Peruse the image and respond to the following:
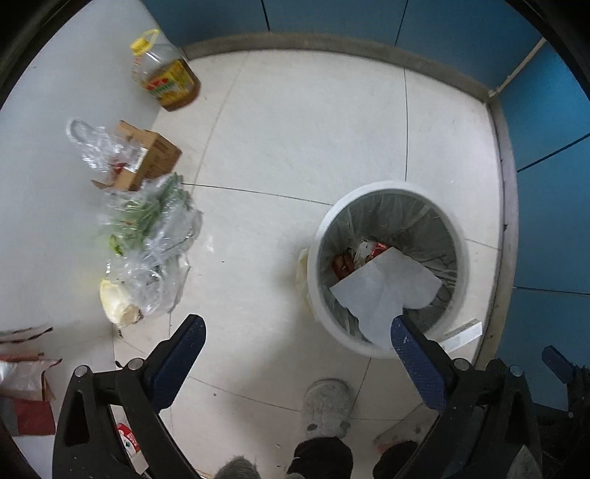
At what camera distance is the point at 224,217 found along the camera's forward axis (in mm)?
573

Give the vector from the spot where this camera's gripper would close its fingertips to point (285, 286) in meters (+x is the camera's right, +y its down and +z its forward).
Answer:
(-0.029, 0.053, 0.421)

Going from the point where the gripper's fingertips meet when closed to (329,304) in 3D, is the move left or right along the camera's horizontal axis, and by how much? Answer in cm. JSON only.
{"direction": "right", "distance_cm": 4.6}

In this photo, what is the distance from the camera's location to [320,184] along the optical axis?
1.815 ft

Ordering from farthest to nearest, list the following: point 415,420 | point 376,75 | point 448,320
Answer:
point 376,75
point 415,420
point 448,320

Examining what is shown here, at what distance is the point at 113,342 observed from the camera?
60.2 centimetres

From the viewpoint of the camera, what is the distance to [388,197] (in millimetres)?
304

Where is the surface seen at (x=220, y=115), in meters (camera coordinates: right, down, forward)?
(-0.242, -0.424, 0.591)

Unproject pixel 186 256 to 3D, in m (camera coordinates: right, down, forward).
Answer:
(-0.309, 0.017, 0.575)

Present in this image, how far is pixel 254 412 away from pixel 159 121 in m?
1.040

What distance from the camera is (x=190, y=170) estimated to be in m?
0.591

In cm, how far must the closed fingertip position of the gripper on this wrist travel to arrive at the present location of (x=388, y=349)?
21.6

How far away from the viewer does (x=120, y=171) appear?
18.20 inches

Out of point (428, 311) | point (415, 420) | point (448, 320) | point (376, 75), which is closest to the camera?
point (448, 320)

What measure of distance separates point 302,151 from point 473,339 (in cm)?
74.7

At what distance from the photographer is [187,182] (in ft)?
1.935

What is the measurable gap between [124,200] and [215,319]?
396 mm

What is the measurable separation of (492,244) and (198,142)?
3.138ft

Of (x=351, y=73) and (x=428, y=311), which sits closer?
(x=428, y=311)

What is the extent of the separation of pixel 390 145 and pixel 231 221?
0.481 m

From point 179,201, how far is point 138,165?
0.530 feet

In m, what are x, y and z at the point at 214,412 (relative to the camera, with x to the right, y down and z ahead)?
(-0.266, 0.524, 0.556)

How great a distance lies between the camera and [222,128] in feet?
1.929

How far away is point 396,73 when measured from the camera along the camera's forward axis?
54.5 centimetres

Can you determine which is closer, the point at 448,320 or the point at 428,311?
the point at 448,320

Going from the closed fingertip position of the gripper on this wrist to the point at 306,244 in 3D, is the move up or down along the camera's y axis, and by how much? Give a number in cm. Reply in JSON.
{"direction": "up", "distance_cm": 4.8}
